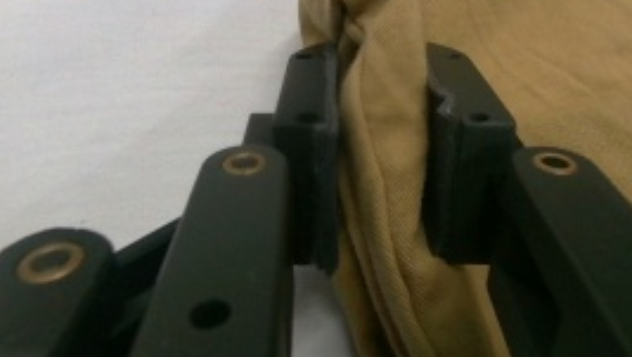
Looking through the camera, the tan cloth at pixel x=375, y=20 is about 0.09 meters away.
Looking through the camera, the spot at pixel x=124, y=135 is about 0.10 meters away.
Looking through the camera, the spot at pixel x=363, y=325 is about 0.09 meters away.
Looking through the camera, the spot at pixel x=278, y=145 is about 0.08 meters away.
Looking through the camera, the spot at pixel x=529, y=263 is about 0.07 meters away.
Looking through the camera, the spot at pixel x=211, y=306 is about 0.05 meters away.
